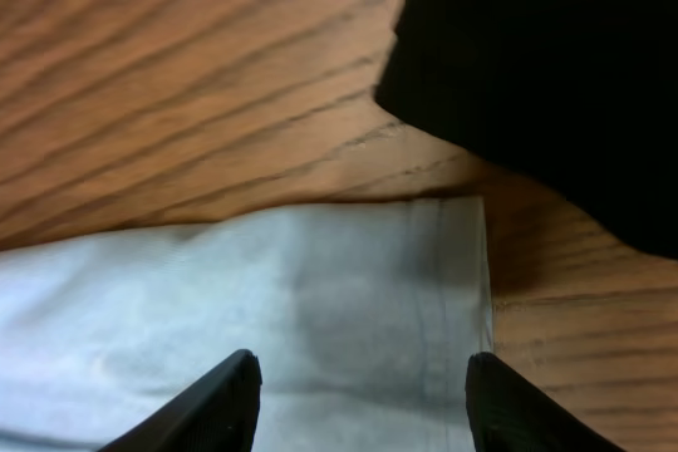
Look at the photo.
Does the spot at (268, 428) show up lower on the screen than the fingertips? Yes.
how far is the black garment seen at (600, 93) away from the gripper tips Roughly 3.1 inches.
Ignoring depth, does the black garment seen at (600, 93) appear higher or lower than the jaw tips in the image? Higher.
